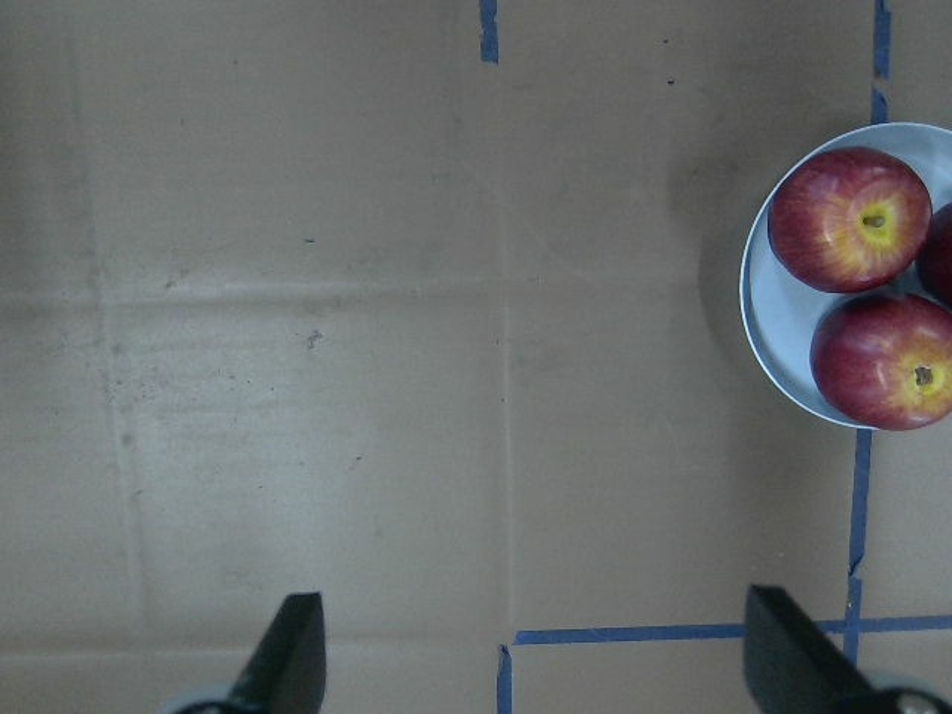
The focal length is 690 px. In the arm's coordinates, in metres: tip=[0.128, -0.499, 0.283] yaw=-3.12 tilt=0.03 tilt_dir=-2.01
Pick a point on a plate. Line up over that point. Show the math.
Plate: pixel (781, 311)
Spot straight below the gripper: (497, 414)
Offset right in the image ≈ 0.173 m
Offset up in the image ≈ 0.061 m
Image right, in the arm's axes = (cos(yaw), sin(yaw)) = (cos(-3.12), sin(-3.12)) = (-1.000, -0.022)
Image up, in the arm's axes = (-sin(yaw), cos(yaw)) = (0.022, -1.000)
Move = offset right × image right + offset up × image up = 0.173 × (-1.000, -0.022) + 0.061 × (0.022, -1.000) = (-0.172, -0.065) m
Goal = tip + move = (0.128, -0.499) + (-0.172, -0.065) = (-0.044, -0.564) m
Distance to move = √((-0.172)² + (-0.065)²) = 0.184 m
Lined up to begin with (within 0.02 m)? 0.184 ≥ 0.02, so no
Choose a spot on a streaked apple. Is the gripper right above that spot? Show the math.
Streaked apple: pixel (848, 219)
Spot straight below the gripper: (497, 414)
Offset right in the image ≈ 0.180 m
Offset up in the image ≈ 0.109 m
Image right, in the arm's axes = (cos(yaw), sin(yaw)) = (cos(-3.12), sin(-3.12)) = (-1.000, -0.022)
Image up, in the arm's axes = (-sin(yaw), cos(yaw)) = (0.022, -1.000)
Move = offset right × image right + offset up × image up = 0.180 × (-1.000, -0.022) + 0.109 × (0.022, -1.000) = (-0.178, -0.113) m
Goal = tip + move = (0.128, -0.499) + (-0.178, -0.113) = (-0.050, -0.612) m
Distance to move = √((-0.178)² + (-0.113)²) = 0.211 m
Lined up (within 0.02 m)? 0.211 ≥ 0.02, so no
